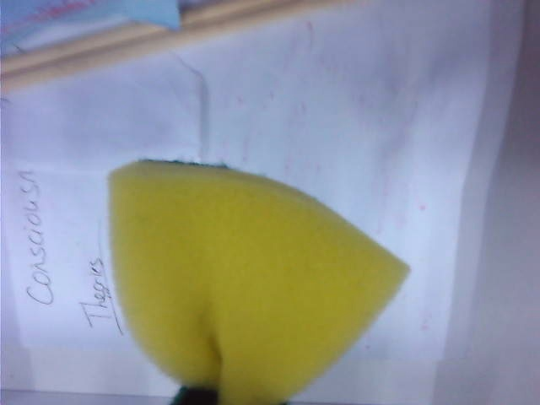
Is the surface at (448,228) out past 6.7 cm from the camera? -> yes
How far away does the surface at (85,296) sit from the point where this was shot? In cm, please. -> 17.9
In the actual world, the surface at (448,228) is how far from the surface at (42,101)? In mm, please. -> 178
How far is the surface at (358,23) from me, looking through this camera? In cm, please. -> 14.9
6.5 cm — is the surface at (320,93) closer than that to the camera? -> no
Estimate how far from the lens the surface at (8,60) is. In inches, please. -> 5.8
